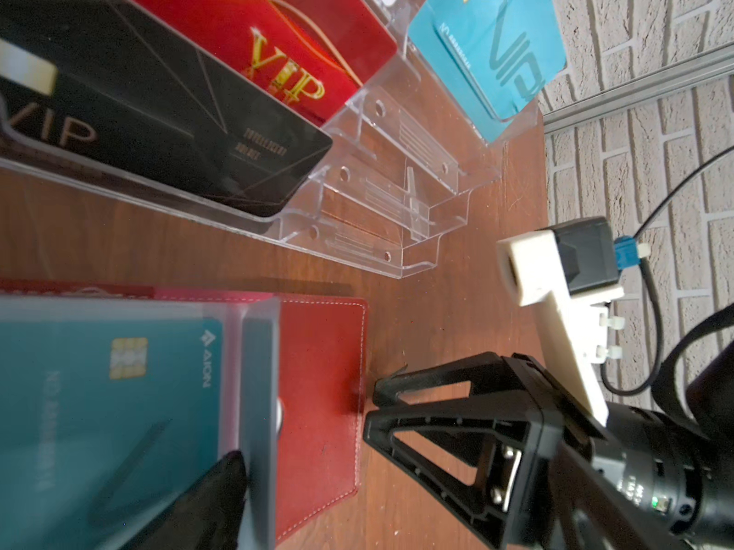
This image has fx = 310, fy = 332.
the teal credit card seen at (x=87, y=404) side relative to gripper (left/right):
Left
